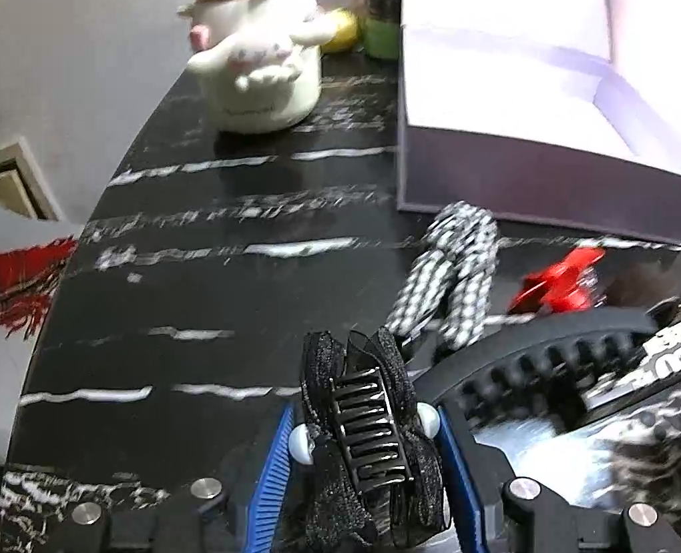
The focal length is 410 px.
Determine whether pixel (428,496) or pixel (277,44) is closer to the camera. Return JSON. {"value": "pixel (428,496)"}
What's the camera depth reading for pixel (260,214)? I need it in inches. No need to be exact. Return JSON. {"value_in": 10}
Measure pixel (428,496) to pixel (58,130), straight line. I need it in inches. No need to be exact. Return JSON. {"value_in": 33}
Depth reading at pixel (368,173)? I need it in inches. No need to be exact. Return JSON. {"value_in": 11}
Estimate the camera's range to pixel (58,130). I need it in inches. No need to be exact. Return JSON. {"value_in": 24}
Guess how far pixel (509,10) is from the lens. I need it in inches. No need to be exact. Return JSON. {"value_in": 13}
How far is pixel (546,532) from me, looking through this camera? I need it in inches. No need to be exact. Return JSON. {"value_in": 2}
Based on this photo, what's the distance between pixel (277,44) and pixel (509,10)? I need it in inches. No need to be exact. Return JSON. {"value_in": 10}
